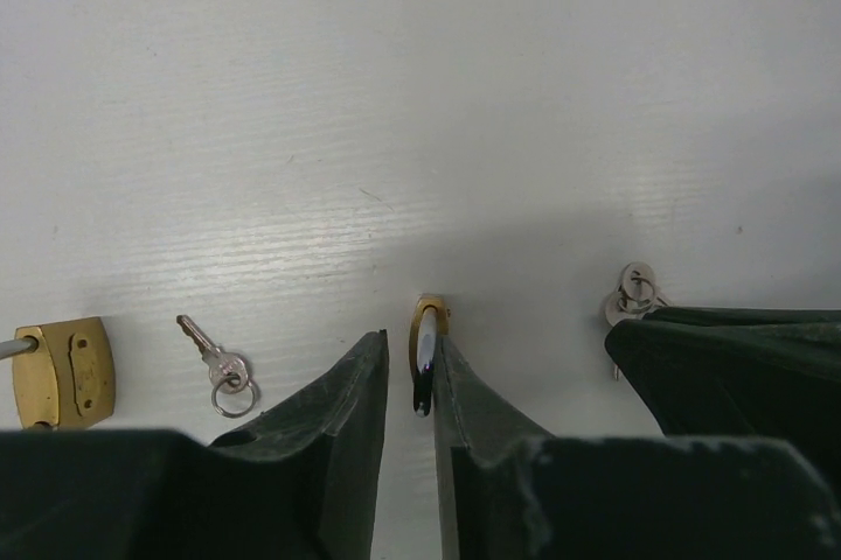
How far ahead of the fingertips, in the direction they point, is the small key near (226, 364)? (Unit: centimeters)
1.1cm.
aim check on the small key near (226, 364), tolerance 3.1cm
(a) Yes
(b) No
(b)
Distance from the end of the fingers to the padlock near (61, 350), please.
(a) 1.6cm
(b) 10.9cm
(c) 3.0cm
(d) 5.7cm
(b)
